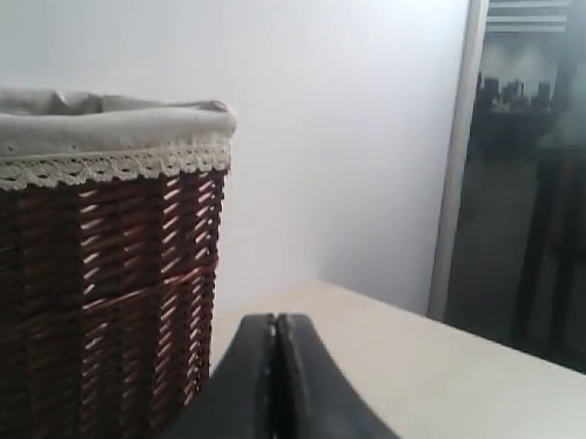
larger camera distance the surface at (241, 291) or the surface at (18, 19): the surface at (241, 291)
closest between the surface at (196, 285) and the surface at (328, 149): the surface at (196, 285)
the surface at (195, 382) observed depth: 613 mm
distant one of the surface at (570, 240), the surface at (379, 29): the surface at (570, 240)
